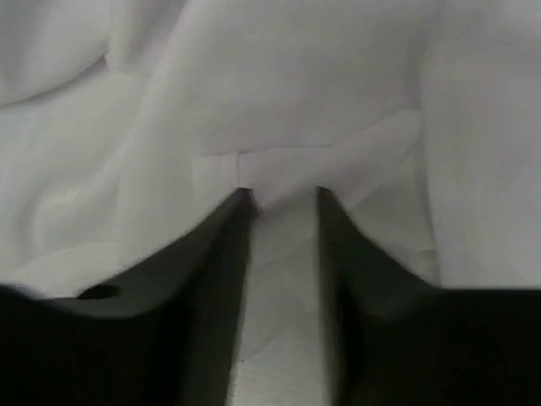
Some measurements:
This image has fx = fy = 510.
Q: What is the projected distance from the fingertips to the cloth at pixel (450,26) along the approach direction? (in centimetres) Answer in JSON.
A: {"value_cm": 4}
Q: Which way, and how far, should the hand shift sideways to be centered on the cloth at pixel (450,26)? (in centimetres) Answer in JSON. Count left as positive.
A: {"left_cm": -5}
